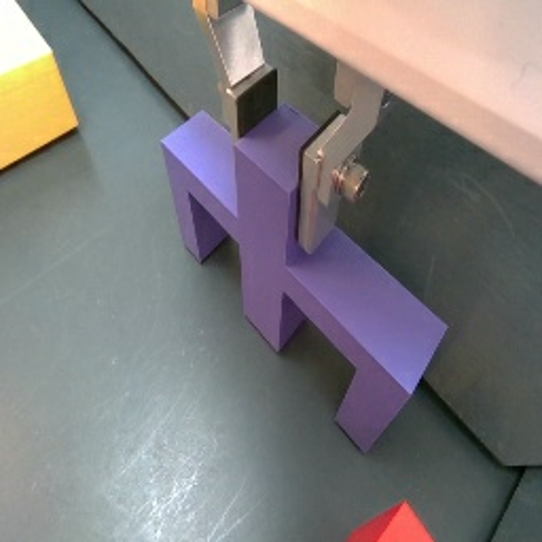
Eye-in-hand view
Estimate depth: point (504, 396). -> 165 mm
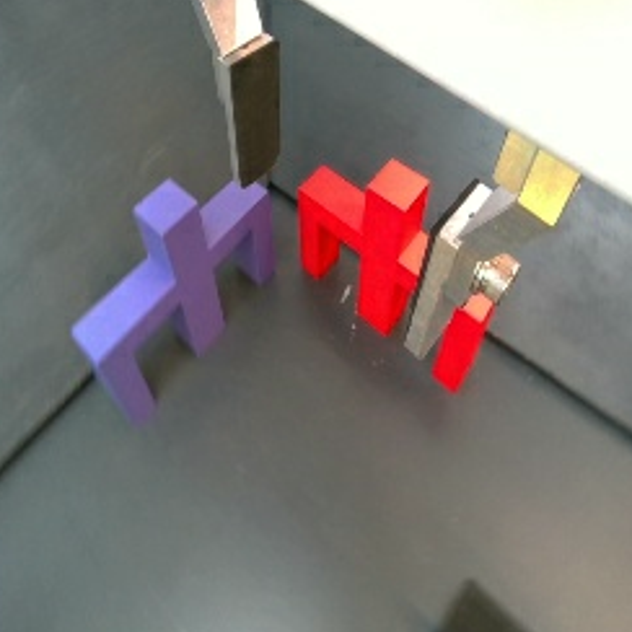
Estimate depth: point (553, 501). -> 269 mm
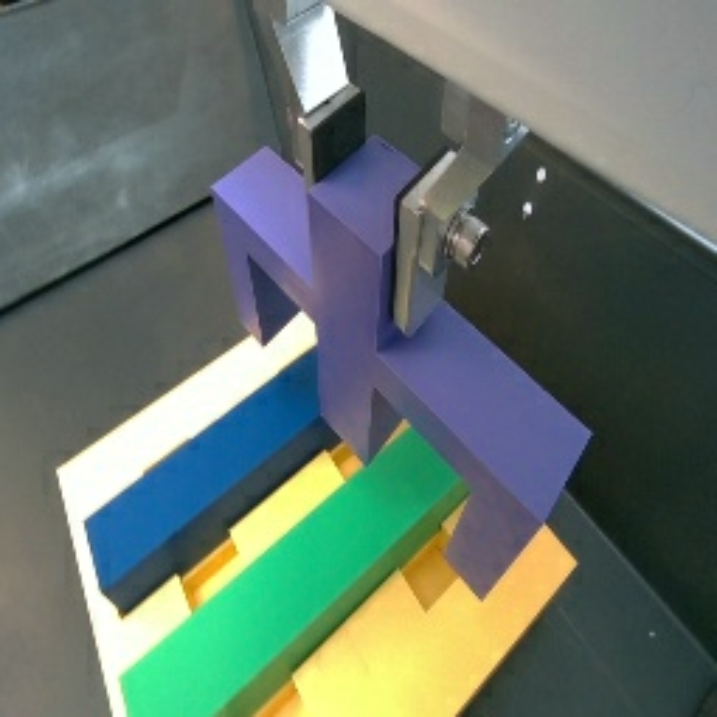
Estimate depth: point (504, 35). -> 67 mm
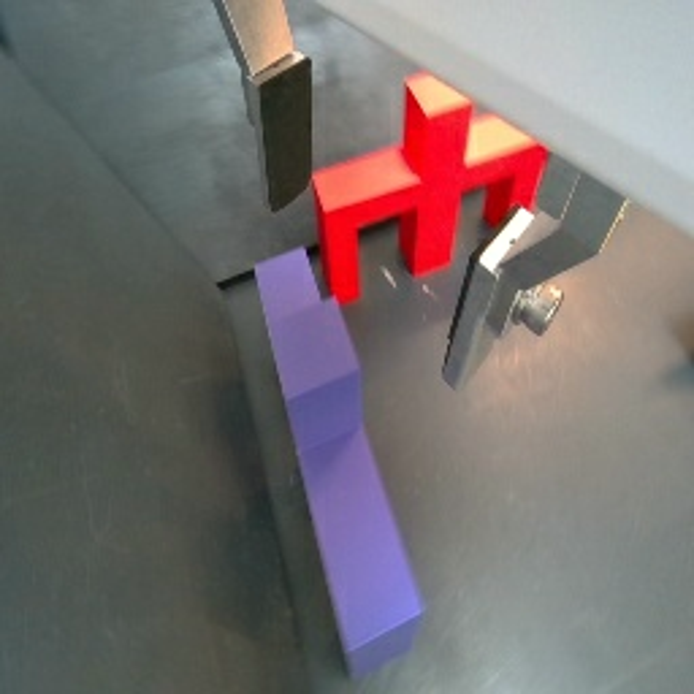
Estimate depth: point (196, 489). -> 209 mm
